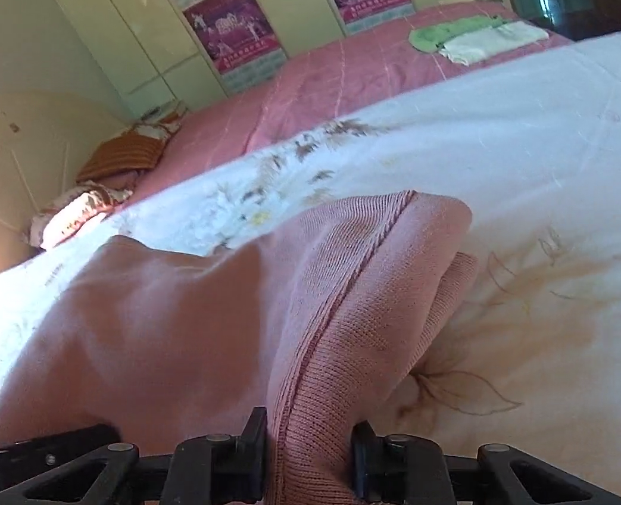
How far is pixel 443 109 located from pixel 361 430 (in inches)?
13.17

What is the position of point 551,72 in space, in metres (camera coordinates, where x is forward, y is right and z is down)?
(0.348, 0.221, -0.175)

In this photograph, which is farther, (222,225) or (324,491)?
(222,225)

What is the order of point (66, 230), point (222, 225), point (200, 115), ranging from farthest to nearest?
1. point (200, 115)
2. point (66, 230)
3. point (222, 225)

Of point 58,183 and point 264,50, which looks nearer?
point 58,183

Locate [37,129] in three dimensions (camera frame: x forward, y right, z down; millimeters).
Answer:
(1729, -1246, -609)

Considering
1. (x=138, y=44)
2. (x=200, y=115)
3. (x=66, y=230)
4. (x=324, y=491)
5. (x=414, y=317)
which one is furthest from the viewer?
(x=138, y=44)

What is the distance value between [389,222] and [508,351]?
0.088m

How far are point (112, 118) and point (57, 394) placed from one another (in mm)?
2544

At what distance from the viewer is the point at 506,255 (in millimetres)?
227

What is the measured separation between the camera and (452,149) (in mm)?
321

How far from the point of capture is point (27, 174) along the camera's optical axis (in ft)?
5.287

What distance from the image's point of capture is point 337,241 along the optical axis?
0.160m

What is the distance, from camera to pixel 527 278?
21.0 centimetres

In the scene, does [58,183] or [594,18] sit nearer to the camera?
[58,183]

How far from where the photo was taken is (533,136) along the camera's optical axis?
0.951 feet

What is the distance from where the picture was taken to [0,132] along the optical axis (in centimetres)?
151.0

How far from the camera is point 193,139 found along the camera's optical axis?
178.3cm

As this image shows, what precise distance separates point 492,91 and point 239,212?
255mm

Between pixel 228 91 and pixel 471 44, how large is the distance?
1686 mm

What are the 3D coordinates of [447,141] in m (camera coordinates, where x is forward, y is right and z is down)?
(0.331, 0.106, -0.089)

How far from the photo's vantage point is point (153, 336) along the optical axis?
0.592ft

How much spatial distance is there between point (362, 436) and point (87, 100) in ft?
8.379
